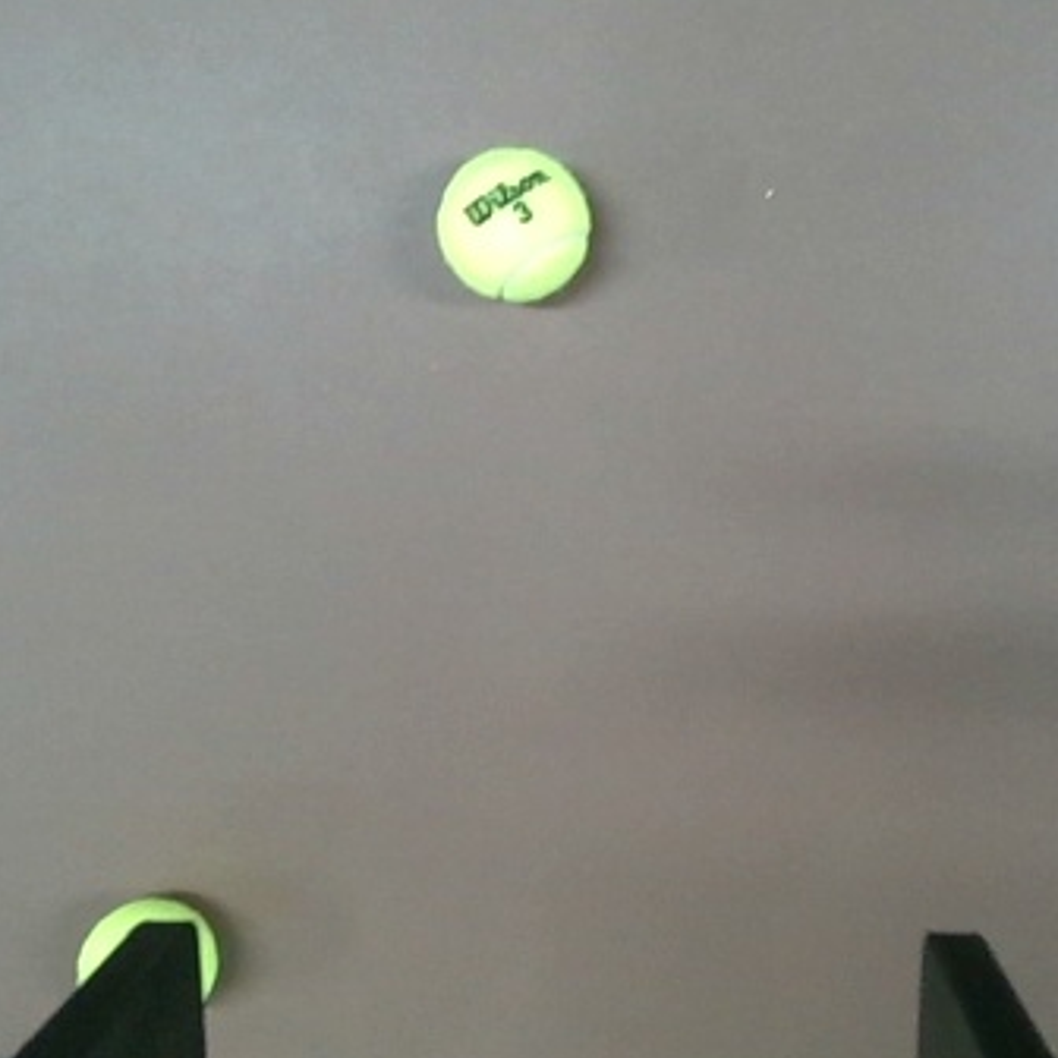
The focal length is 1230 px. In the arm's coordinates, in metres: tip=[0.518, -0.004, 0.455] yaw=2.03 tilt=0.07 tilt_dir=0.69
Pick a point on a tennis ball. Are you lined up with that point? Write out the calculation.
Tennis ball: pixel (514, 225)
Spot straight below the gripper: (605, 522)
Error right in the picture ≈ -0.035 m
Error up in the picture ≈ 0.142 m
Picture right, in the arm's axes = (cos(yaw), sin(yaw)) = (cos(2.03), sin(2.03)) = (-0.443, 0.896)
Picture up, in the arm's axes = (-sin(yaw), cos(yaw)) = (-0.896, -0.443)
Move = error right * picture right + error up * picture up = -0.035 * (-0.443, 0.896) + 0.142 * (-0.896, -0.443) = (-0.112, -0.094) m
Target = tip + move = (0.518, -0.004) + (-0.112, -0.094) = (0.406, -0.098) m
Distance to move = sqrt((-0.112)^2 + (-0.094)^2) = 0.146 m
Lined up (within 0.02 m)? 0.146 >= 0.02, so no
